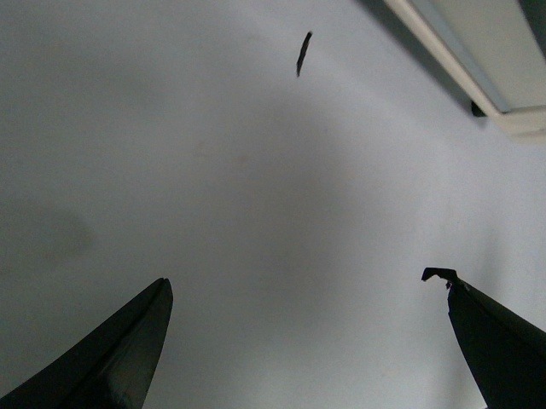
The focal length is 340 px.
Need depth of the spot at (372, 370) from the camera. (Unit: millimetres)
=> 208 mm
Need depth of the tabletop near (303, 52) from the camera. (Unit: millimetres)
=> 153 mm
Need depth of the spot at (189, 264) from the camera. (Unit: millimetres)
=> 126 mm
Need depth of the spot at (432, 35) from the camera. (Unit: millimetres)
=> 160 mm
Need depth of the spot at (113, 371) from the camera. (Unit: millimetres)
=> 71 mm
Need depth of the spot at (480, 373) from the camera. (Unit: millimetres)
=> 86 mm
